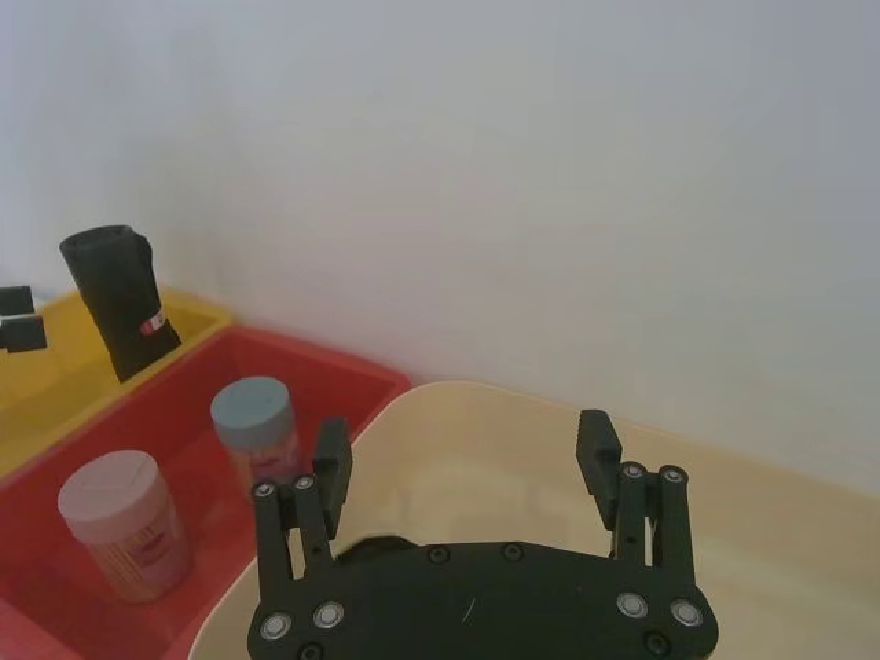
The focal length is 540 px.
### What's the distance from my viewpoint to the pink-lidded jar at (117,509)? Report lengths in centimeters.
27.9 centimeters

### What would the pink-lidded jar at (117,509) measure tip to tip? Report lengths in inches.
3.5 inches

